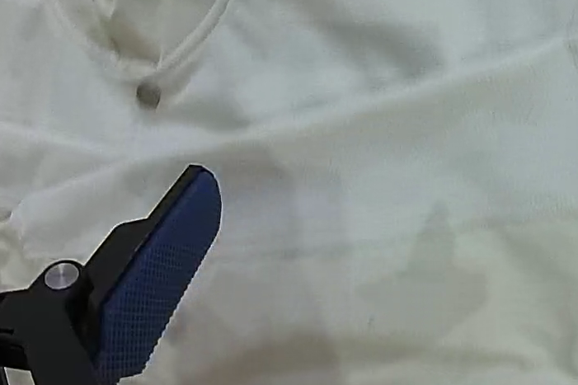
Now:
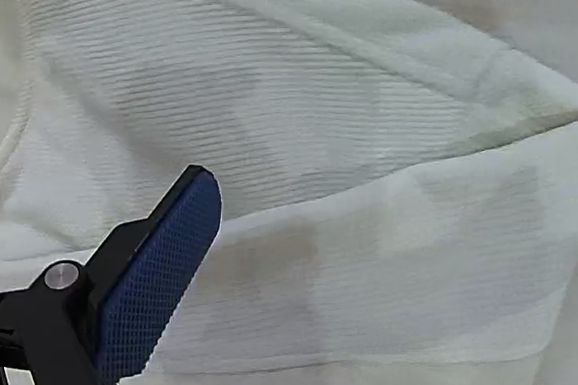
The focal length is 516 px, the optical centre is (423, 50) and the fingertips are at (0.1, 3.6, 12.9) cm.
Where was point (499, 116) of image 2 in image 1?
out of view
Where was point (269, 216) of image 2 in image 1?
[442, 78]
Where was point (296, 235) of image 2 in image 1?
[461, 96]
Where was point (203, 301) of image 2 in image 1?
[371, 163]
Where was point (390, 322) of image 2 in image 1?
[529, 177]
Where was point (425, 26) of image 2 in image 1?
out of view
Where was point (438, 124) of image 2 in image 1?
[573, 6]
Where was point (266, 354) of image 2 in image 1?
[420, 215]
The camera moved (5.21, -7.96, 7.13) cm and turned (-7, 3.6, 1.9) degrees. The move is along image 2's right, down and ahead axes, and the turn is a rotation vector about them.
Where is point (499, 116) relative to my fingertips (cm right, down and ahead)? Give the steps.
Same point in image 1: out of view, so can't triangulate
Estimated depth: about 18.4 cm
Right of the camera = (x - centre x) * depth / focal length = (499 - 423) * 18.4 / 516 = 2.7 cm
Down from the camera = (y - centre y) * depth / focal length = (116 - 50) * 18.4 / 516 = 2.4 cm
Offset = (right, down, depth) - fingertips = (2.7, 2.4, 18.4) - (0.1, 3.6, 12.9) = (2.6, -1.2, 5.5) cm
Between the fingers? no
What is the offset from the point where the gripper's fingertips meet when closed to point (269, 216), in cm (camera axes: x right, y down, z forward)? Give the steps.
Same point in image 1: (442, 78)
Lens distortion: large, but it has little effect on this depth
With the camera's turn undone = (442, 78) rotated by (7, -3.6, -1.9) degrees = (409, 15)
Disparity in y = 15 - 216 = -201 px
Pixels from centre = 15 - 50 = -35 px
Depth = (focal length * move down - pixels from centre * move ahead) / disparity = (516 * (-7.96) - (-35) * 7.13) / (-201) = (-4107.36 - (-249.55)) / (-201) = -3857.81 / (-201) = 19.2 cm
Right of the camera: about -6.2 cm
Down from the camera: about 6.6 cm
Offset = (right, down, depth) - fingertips = (-6.2, 6.6, 19.2) - (0.1, 3.6, 12.9) = (-6.3, 3.0, 6.3) cm
Between the fingers? no
